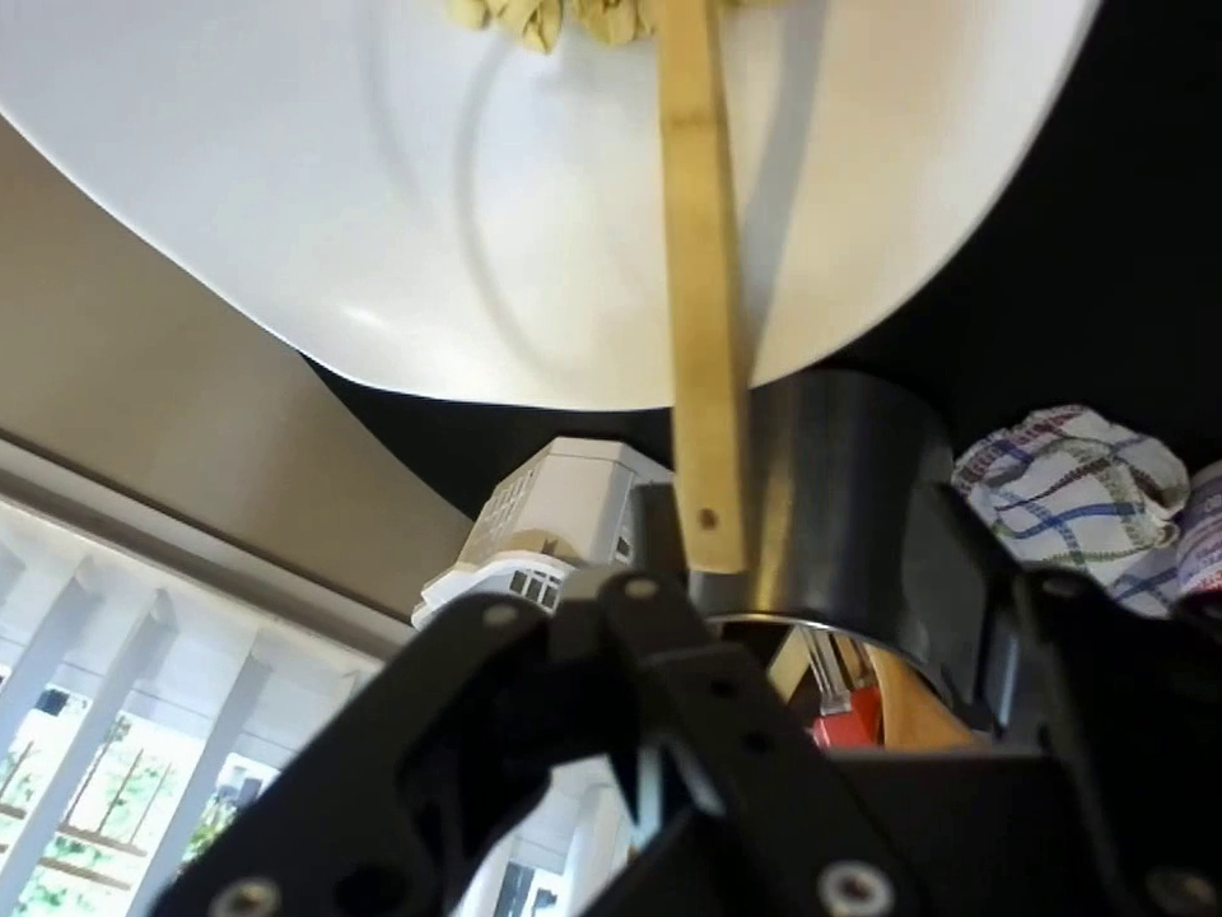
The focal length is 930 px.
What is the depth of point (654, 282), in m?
0.34
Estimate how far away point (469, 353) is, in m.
0.34
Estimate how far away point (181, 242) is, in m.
0.30
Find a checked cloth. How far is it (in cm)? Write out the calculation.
Location: (1069, 489)
Endpoints: (971, 447), (1177, 537)
Size in pixels = √((1177 - 971)² + (537 - 447)²) = 225 px
Real size ≈ 11.6 cm
Distance from the camera = focal length × real size / size in pixels = 930 × 11.6 / 225 = 47.9 cm
